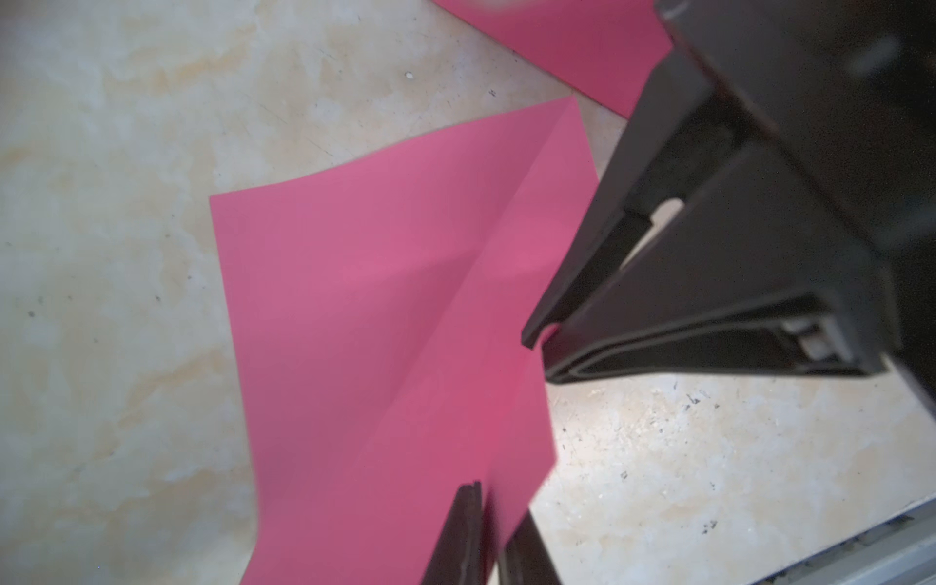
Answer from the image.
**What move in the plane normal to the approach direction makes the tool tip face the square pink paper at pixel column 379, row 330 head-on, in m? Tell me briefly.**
Correction is 0.047 metres to the left and 0.005 metres up.

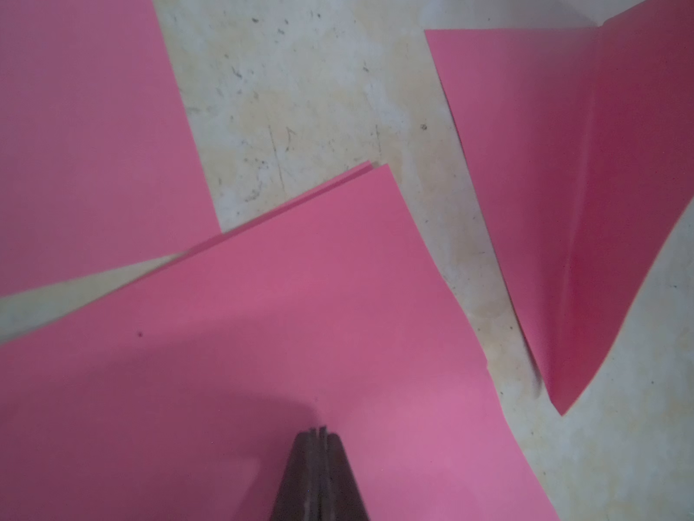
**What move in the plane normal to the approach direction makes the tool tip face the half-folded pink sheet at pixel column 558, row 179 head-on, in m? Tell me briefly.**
Correction is 0.141 metres to the right and 0.057 metres up.

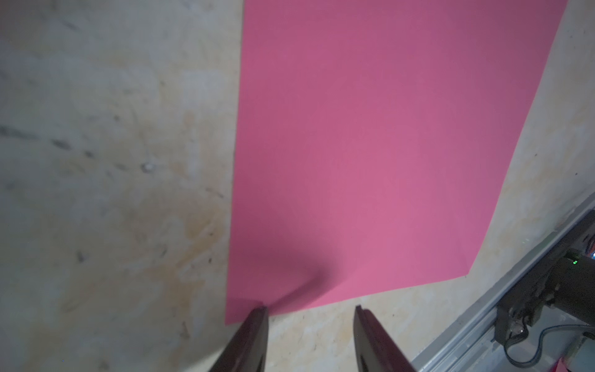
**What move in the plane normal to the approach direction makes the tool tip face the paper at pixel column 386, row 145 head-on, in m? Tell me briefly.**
Correction is 0.038 metres to the right and 0.064 metres up.

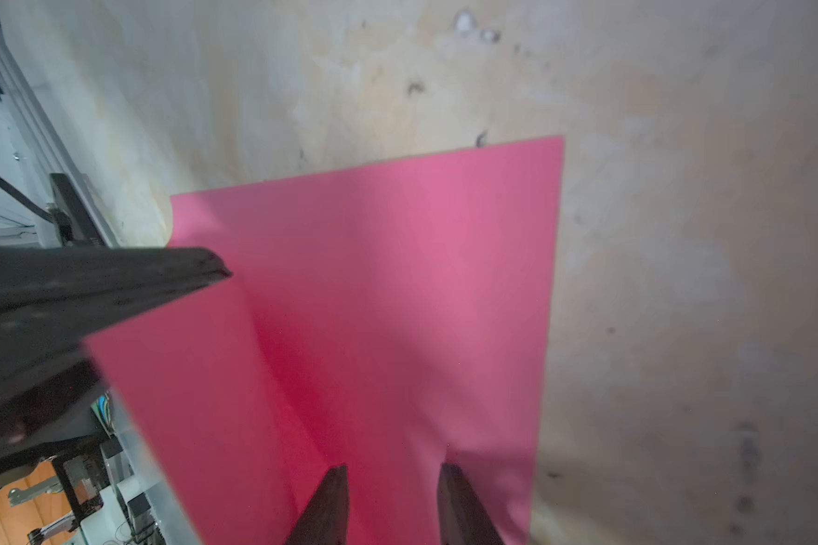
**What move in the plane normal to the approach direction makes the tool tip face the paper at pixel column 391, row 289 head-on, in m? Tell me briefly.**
Correction is 0.002 metres to the left and 0.051 metres up.

